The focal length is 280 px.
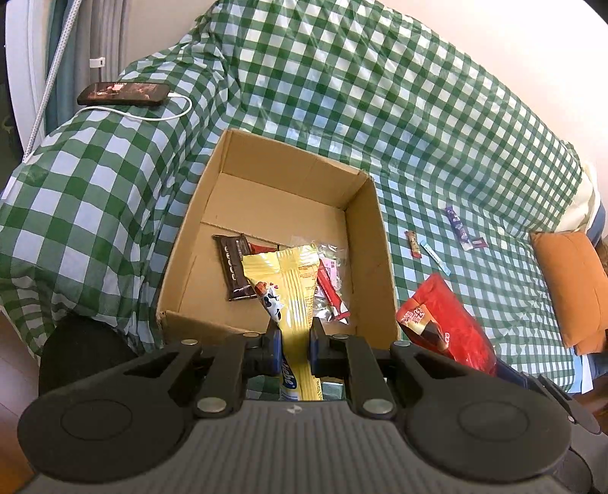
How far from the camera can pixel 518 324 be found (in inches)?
24.16

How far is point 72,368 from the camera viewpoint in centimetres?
23.1

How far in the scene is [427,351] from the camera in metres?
0.087

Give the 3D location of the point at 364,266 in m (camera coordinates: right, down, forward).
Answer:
(0.112, 0.021, 0.460)

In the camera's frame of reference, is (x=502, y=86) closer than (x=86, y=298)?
No

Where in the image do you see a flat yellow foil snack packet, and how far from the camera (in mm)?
(292, 288), 135 mm

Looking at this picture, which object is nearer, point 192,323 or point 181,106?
point 192,323

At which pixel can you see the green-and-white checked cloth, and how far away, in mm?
(380,113), 686 mm

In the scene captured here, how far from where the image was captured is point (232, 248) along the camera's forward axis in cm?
42.3

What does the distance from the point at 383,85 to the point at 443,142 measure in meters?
0.257

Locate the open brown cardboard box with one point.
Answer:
(374, 250)

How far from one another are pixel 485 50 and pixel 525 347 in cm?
93.5

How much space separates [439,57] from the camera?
56.2 cm

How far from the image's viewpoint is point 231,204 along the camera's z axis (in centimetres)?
48.8

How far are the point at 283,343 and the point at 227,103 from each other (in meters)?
0.702

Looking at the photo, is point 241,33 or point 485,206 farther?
point 485,206

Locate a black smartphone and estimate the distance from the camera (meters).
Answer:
(123,94), 0.349 meters

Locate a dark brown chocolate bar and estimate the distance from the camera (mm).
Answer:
[233,266], 404 mm

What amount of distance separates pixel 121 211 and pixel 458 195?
3.125 ft

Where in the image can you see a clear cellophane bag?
[327,252]

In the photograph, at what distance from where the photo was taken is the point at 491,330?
56.9 cm

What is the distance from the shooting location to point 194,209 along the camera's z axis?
0.356 m

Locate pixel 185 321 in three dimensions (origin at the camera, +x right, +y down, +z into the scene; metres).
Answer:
(-0.108, 0.066, 0.254)
